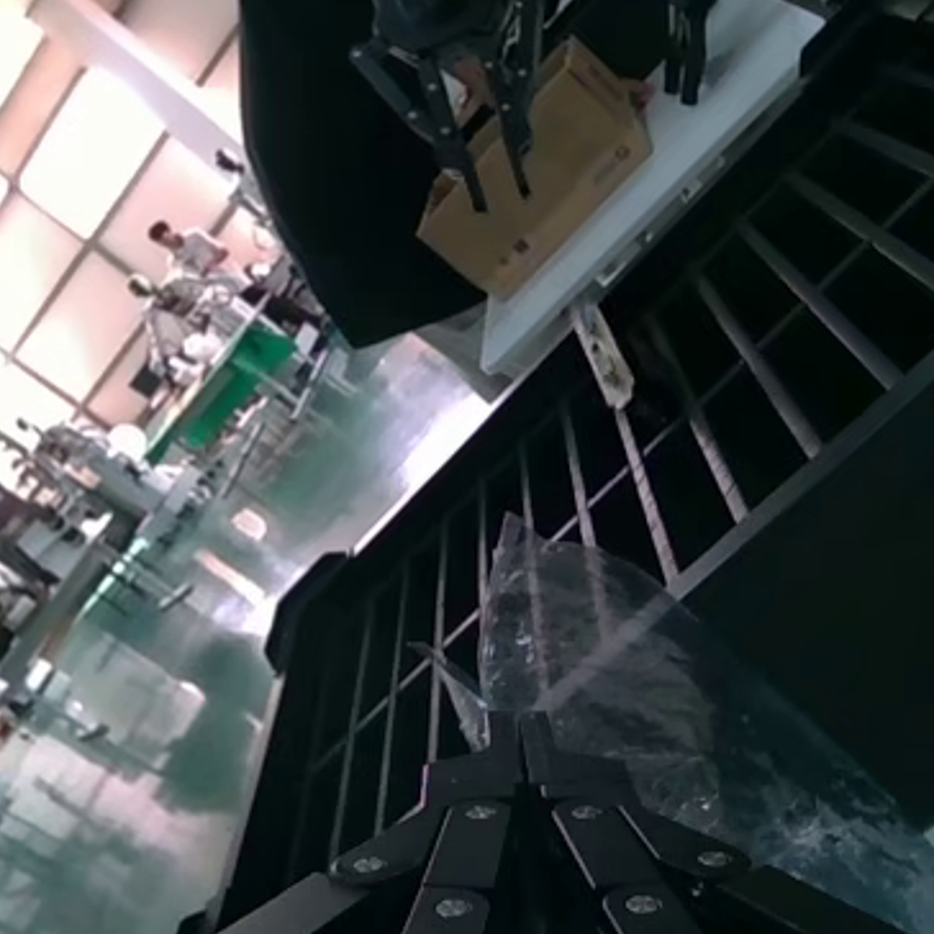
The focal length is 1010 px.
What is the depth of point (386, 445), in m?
5.186
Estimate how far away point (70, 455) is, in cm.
736.4
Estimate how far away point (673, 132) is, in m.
1.300
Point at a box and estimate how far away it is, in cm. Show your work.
Position in the image: (591, 142)
Edges: (449, 262), (622, 83)
Apparent size = sqrt((622 - 449)**2 + (262 - 83)**2) = 249 px
True size ~ 33.8 cm
Depth = focal length * true size / apparent size = 1010 * 33.8 / 249 = 137.1 cm
